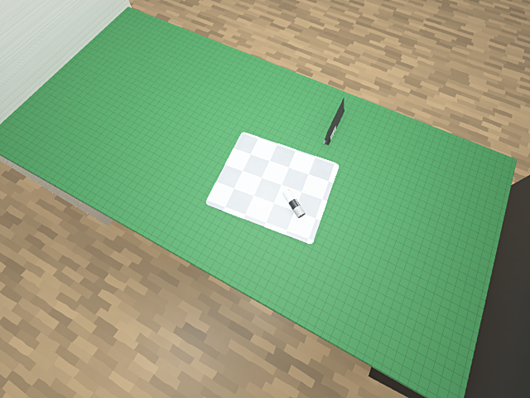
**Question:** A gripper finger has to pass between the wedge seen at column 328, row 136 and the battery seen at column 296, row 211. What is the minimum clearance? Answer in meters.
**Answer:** approximately 0.166 m

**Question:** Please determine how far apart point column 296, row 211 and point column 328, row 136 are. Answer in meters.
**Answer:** approximately 0.214 m

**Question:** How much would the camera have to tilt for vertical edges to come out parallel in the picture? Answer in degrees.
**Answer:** approximately 67 deg

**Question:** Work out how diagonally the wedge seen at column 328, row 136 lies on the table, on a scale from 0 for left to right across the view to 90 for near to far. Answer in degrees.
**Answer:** approximately 64 deg

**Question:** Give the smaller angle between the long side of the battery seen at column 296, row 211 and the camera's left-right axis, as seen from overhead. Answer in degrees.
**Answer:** approximately 61 deg

